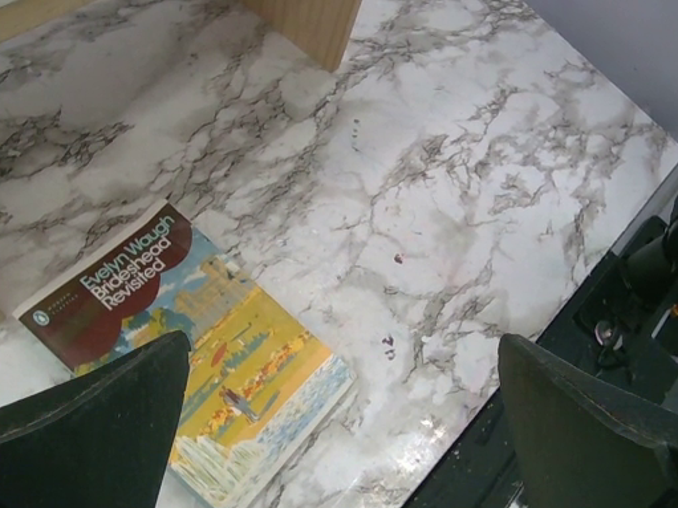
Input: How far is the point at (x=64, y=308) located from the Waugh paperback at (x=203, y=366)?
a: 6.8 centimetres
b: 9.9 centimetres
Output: b
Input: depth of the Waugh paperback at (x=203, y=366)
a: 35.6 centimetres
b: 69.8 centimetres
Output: a
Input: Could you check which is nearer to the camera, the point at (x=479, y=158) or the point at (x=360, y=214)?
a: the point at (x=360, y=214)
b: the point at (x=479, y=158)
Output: a
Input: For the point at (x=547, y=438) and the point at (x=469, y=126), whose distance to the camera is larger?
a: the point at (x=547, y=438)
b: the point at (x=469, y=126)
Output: b
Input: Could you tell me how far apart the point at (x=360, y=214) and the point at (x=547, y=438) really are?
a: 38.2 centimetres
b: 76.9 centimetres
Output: a
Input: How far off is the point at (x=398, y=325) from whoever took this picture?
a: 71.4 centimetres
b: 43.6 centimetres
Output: b
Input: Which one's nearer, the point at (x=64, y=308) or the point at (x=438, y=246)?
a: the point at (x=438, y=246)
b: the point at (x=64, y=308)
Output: b
